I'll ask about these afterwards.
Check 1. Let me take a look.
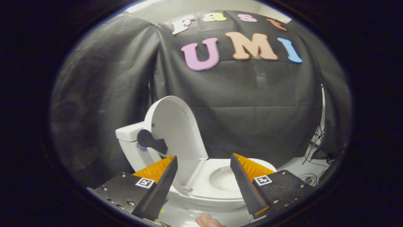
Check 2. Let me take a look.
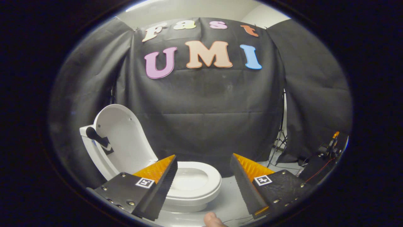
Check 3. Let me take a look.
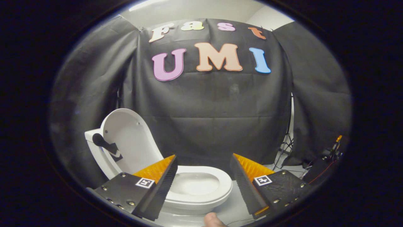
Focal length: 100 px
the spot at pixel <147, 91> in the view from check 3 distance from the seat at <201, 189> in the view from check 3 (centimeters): 88.6
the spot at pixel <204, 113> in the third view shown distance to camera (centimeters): 73.0
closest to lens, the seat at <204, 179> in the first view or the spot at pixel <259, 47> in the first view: seat at <204, 179> in the first view
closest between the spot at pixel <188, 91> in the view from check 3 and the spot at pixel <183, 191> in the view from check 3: spot at pixel <183, 191> in the view from check 3
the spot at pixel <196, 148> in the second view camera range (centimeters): 77.3
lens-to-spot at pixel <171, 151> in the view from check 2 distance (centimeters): 79.7
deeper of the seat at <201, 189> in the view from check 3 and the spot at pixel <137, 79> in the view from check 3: spot at pixel <137, 79> in the view from check 3
